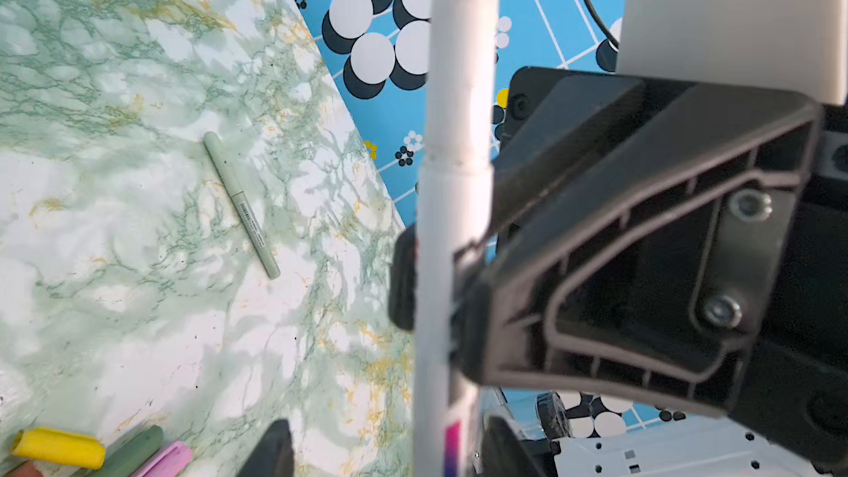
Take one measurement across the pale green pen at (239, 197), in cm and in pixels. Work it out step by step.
True size ≈ 13.7 cm
Opposite edges: (208, 132), (277, 276)
Size in pixels = √((277 − 208)² + (276 − 132)²) = 160 px
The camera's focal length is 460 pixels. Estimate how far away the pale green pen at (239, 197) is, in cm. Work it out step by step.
Distance = focal length × true size / size in pixels = 460 × 13.7 / 160 = 39.4 cm
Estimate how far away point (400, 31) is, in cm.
73.8
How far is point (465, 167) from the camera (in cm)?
6.2
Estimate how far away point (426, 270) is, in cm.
6.6
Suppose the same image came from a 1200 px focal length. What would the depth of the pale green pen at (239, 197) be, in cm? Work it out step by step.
Distance = focal length × true size / size in pixels = 1200 × 13.7 / 160 = 102.8 cm
